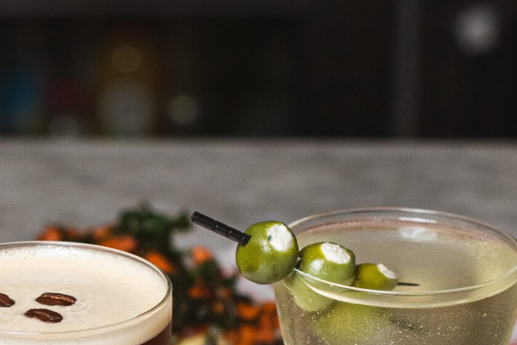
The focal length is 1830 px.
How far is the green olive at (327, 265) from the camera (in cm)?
80.8
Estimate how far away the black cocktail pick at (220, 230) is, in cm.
80.9
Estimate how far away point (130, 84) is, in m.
3.008
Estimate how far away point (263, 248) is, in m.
0.791
